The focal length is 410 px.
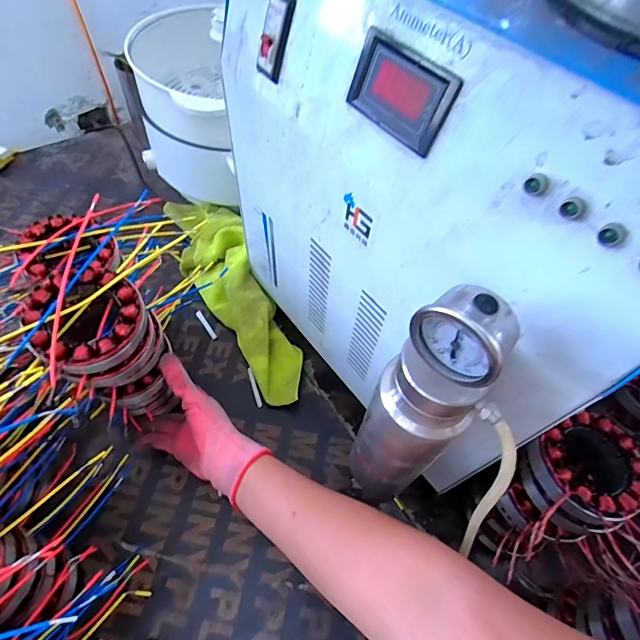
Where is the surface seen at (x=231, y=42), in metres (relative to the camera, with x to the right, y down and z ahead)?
(-0.071, -0.223, 0.329)

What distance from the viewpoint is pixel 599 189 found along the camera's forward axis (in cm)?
18.1

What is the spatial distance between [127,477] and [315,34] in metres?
0.471

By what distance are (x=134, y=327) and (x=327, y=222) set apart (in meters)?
0.180

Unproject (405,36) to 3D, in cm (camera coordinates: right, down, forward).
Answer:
(4.5, -14.9, 21.6)

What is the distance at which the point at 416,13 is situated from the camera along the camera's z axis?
20.9 cm

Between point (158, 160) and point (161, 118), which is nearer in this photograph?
point (161, 118)

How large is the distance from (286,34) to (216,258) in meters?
0.348

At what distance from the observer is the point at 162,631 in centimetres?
39.6

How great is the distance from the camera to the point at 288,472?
36.4 centimetres

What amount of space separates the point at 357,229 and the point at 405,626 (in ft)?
0.866

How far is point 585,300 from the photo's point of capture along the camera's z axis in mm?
199

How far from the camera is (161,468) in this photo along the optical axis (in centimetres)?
47.7

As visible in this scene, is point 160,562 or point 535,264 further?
point 160,562

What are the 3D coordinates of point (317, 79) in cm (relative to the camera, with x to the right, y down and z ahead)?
(-0.2, -16.2, 27.7)

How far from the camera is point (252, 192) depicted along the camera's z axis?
1.415 ft

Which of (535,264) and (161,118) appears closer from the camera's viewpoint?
(535,264)

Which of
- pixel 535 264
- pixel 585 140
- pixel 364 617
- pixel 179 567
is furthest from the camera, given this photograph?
pixel 179 567

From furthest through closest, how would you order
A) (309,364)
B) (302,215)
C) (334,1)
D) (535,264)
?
(309,364), (302,215), (334,1), (535,264)

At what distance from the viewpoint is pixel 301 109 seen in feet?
0.972

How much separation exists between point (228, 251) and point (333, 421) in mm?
284

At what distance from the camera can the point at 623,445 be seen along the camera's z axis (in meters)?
0.342

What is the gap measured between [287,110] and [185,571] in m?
0.448
